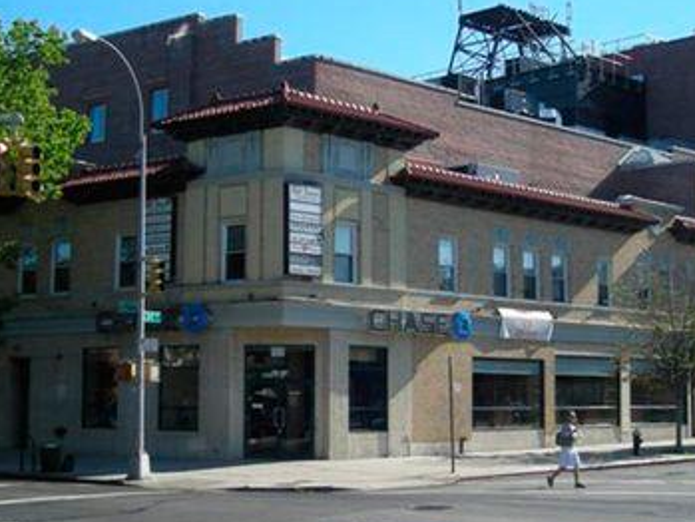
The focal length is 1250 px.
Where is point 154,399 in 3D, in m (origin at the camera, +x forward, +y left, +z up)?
(35.78, 5.53, -3.96)

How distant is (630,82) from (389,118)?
1340 inches

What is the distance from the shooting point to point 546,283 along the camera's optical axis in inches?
1642

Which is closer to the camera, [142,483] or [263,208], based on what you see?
[142,483]

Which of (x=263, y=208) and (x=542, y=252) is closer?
(x=263, y=208)

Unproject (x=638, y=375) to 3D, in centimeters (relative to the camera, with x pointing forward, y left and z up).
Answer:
(4229, -977, -384)

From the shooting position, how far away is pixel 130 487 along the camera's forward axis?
91.5 ft

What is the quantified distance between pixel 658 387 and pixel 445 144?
1184cm

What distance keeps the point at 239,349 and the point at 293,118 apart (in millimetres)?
6438

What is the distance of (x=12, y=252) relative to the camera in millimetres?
36731

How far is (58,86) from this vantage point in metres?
49.7

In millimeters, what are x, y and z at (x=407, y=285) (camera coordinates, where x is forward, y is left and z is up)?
(36433, -1739, -721)

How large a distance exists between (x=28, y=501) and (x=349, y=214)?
14.5 metres

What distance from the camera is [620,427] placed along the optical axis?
4420 cm

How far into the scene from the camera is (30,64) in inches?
1393

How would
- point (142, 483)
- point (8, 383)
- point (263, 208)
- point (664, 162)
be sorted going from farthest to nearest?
point (664, 162) > point (8, 383) > point (263, 208) > point (142, 483)

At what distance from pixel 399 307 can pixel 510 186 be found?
22.2ft

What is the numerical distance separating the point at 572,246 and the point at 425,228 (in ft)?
25.4

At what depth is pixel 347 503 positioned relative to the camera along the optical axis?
23034 millimetres

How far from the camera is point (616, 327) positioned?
43973 millimetres

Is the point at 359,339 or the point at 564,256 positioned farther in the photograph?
the point at 564,256

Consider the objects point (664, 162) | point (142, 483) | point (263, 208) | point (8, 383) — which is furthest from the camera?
point (664, 162)

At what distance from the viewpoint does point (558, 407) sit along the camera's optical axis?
137 feet
